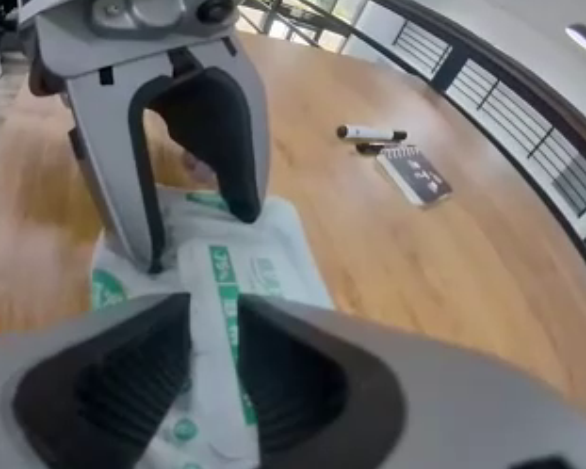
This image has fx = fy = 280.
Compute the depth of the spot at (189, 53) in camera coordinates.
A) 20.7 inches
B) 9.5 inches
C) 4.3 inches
C
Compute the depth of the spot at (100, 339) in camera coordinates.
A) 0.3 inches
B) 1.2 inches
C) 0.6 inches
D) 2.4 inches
D
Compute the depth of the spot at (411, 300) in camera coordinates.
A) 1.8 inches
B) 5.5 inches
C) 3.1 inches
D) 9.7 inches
D
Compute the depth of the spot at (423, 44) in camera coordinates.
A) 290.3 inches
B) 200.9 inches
B
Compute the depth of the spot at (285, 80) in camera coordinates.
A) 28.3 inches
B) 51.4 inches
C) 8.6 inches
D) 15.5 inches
D
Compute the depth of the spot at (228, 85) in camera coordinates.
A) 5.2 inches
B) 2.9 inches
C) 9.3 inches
A
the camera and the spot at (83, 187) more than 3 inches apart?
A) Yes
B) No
A
